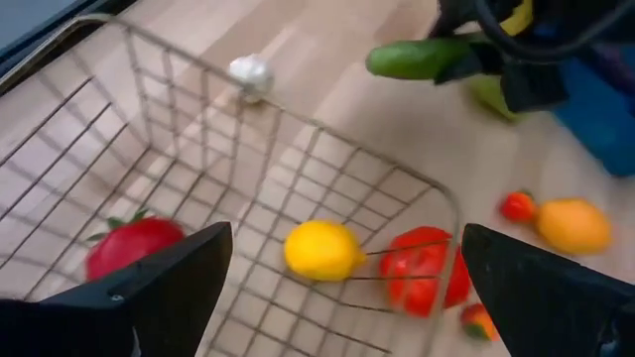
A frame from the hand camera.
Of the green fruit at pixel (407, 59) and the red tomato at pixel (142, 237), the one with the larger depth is the green fruit.
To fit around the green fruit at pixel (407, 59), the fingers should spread 34 mm.
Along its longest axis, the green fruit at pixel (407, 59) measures 88 mm.
